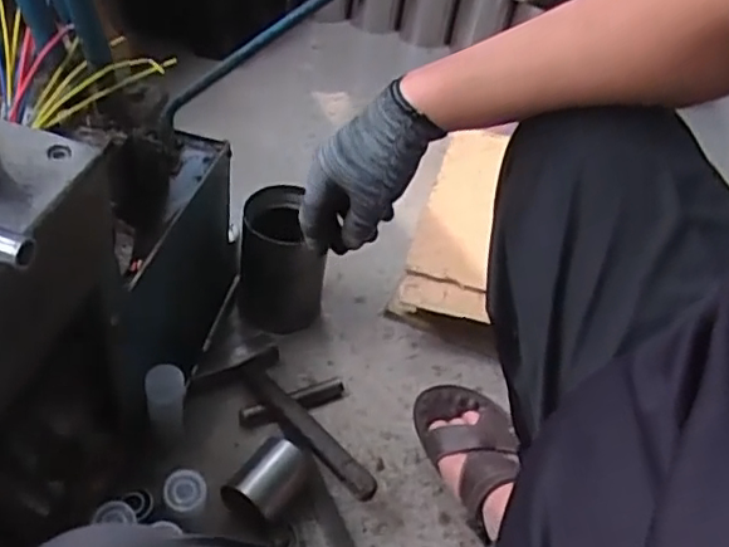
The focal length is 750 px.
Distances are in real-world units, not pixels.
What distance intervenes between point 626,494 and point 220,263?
0.78m

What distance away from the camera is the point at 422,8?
160.8 cm

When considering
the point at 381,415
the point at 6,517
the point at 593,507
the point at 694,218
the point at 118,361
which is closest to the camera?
the point at 593,507

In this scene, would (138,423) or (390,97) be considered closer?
(390,97)

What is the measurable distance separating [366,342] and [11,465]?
49.1 centimetres

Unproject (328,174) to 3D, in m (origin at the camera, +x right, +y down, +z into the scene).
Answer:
(-0.030, -0.081, 0.613)

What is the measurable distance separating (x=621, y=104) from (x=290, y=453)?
51.0cm

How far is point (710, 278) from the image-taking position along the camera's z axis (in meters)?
0.53

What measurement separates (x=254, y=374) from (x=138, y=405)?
165 millimetres

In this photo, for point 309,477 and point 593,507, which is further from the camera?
point 309,477

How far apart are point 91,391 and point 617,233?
0.56 metres

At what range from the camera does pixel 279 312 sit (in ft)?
3.43

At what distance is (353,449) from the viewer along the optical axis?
939 millimetres

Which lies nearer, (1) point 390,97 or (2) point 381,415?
(1) point 390,97

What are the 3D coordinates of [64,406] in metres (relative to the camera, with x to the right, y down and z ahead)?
(-0.323, 0.144, 0.787)

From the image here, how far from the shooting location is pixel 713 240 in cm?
54.1

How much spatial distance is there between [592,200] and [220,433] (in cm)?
54.7

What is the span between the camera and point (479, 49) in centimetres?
56.3

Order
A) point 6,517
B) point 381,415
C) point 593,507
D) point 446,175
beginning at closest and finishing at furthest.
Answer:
point 593,507
point 6,517
point 381,415
point 446,175

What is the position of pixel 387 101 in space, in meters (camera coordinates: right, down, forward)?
(0.018, -0.136, 0.598)

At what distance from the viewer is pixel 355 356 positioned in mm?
1042

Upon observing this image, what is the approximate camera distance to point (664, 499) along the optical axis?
299 millimetres

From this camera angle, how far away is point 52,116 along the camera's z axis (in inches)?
29.02
